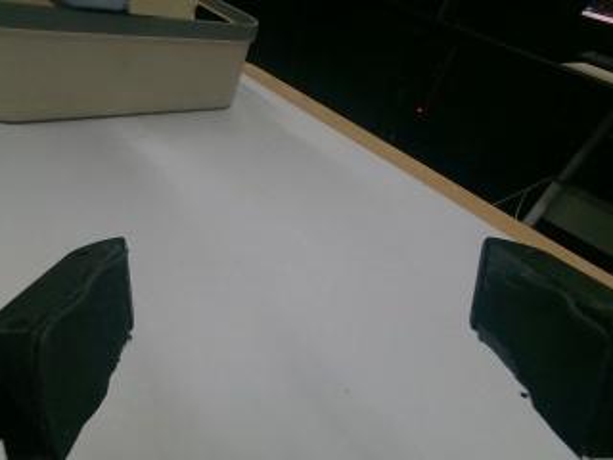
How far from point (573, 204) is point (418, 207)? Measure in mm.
About 1405 mm apart.
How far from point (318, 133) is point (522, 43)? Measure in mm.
About 1281 mm apart.
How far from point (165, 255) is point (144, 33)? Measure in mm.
About 197 mm apart.
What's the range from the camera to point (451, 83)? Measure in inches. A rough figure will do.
73 in, roughly.
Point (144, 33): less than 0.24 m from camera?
Nope.
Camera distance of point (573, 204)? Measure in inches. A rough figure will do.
Depth: 60 in.
